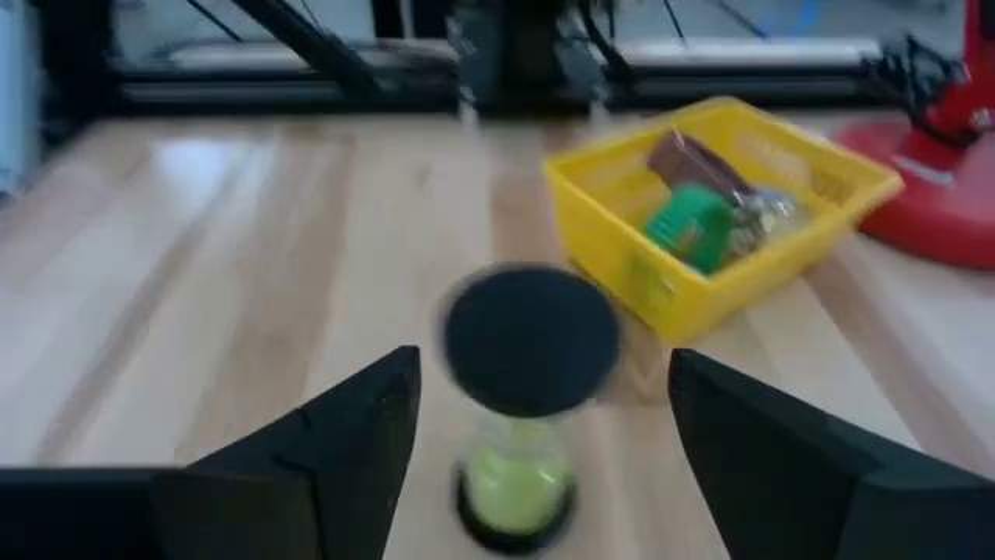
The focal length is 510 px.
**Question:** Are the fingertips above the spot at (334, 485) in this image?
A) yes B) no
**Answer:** A

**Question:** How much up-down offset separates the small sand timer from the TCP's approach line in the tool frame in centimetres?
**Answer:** Up 0.1 centimetres.

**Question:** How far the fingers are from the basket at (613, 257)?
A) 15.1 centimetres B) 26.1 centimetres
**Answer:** A

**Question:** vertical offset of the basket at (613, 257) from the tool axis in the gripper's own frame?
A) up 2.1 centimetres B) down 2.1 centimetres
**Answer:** B

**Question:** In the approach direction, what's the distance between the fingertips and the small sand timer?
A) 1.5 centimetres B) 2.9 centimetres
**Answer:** A

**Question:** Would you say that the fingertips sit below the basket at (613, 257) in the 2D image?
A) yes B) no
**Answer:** A

